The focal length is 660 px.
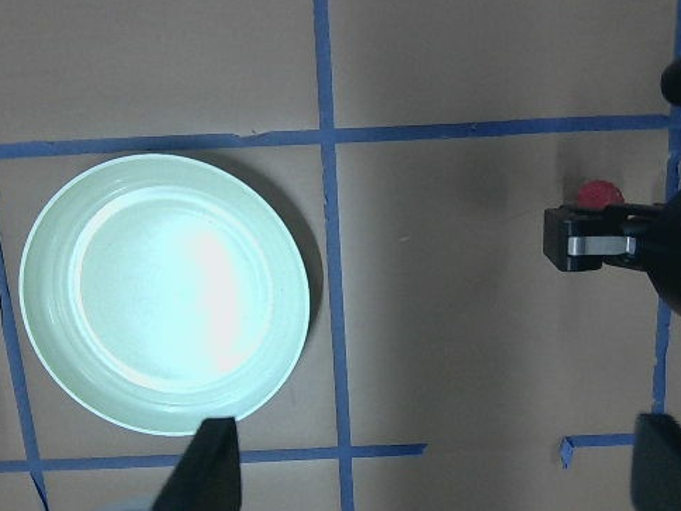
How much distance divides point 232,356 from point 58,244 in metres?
0.14

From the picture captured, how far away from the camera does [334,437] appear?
502 millimetres

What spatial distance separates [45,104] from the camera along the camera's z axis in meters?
0.46

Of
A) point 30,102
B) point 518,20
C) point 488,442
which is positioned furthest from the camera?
point 488,442

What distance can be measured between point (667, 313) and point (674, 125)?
0.441 ft

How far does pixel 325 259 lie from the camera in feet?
1.55

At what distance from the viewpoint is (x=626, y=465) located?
0.49 meters

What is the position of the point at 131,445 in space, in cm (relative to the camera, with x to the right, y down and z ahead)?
(-15.9, 14.5, 51.1)

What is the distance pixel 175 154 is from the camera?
0.46 metres

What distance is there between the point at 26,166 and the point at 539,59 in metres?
0.36

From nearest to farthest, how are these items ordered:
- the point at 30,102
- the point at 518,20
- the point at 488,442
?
1. the point at 518,20
2. the point at 30,102
3. the point at 488,442

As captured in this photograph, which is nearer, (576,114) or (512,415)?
(576,114)

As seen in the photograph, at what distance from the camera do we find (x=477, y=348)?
0.48 m

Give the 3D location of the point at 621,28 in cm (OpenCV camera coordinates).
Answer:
(18.6, -15.0, 42.8)

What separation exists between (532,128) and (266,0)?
0.20 metres

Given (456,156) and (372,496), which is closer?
(456,156)

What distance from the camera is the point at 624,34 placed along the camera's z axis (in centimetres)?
42.9

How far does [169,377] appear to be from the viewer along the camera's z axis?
1.612 feet

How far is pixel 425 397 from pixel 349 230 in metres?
0.14

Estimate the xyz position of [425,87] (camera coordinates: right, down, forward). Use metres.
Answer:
(0.057, -0.113, 0.444)

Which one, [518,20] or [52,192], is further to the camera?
[52,192]

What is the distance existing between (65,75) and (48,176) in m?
0.07

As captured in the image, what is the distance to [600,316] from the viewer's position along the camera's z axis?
471mm
